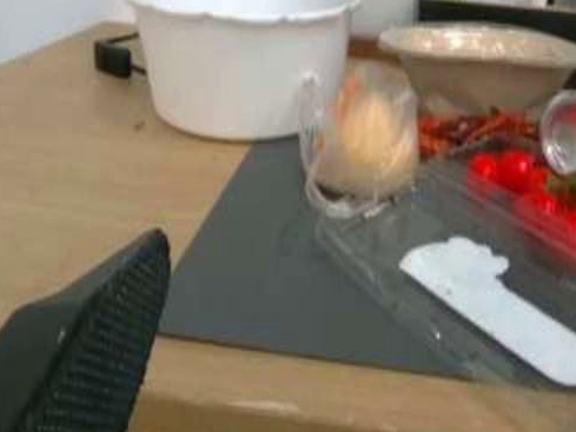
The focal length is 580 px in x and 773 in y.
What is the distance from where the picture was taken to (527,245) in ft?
1.111

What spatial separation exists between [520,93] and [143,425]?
38.7cm

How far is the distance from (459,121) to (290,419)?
1.052 feet

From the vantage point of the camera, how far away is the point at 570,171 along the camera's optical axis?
0.415m

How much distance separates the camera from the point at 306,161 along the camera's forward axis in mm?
450

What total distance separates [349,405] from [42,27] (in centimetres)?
83.4

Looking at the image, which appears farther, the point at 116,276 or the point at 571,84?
the point at 571,84

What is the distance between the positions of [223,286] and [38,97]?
1.211 feet

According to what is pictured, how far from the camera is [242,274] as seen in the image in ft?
1.126

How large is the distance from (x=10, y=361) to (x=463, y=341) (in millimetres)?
236

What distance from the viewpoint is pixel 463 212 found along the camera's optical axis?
37.1 centimetres

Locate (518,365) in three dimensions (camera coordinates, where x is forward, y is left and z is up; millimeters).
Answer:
(272, -114, -55)

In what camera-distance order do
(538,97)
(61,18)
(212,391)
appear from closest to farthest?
(212,391) < (538,97) < (61,18)

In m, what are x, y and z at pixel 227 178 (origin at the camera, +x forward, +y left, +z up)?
(0.454, 0.044, 0.022)

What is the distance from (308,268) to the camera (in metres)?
0.348

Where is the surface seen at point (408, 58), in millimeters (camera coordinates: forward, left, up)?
(522, -114, 110)

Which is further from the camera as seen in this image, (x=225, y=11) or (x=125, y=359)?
(x=225, y=11)

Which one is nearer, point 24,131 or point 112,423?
point 112,423

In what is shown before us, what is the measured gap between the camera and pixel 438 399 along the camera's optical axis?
0.260 metres

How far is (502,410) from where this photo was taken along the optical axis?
0.832ft

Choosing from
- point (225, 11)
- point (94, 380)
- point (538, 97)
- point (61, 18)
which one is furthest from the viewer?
point (61, 18)

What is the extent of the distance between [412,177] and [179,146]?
0.208 metres

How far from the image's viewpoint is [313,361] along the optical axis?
0.282 metres
